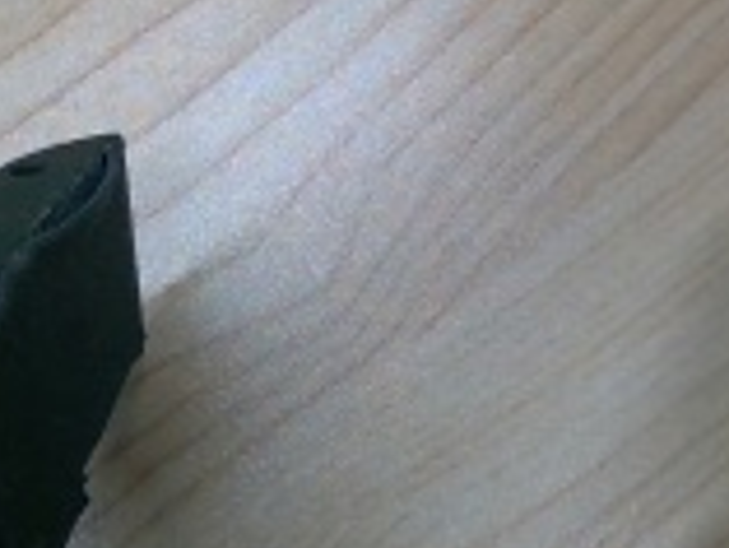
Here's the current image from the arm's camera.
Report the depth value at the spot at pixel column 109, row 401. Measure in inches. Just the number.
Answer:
3.7
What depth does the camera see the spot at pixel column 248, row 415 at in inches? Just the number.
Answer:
3.9
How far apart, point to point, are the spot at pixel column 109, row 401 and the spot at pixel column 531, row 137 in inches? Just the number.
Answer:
2.1
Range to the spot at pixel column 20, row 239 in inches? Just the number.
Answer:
3.0
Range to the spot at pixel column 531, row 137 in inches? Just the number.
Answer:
4.4
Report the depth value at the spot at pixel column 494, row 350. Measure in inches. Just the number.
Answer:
4.0
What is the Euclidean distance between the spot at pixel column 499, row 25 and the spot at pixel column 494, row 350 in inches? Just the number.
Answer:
1.6
